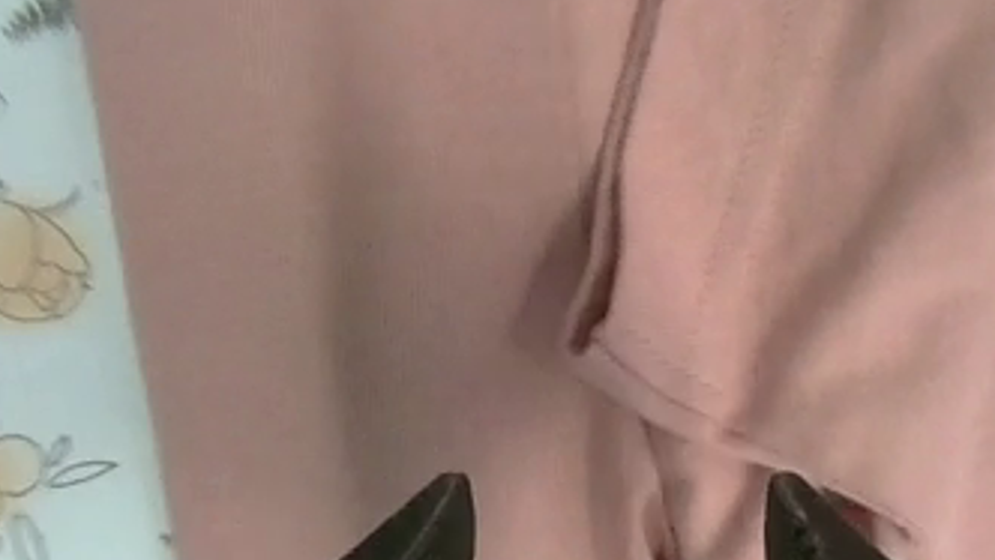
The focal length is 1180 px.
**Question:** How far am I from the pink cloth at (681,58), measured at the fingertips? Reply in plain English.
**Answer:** 2.9 inches from the fingertips.

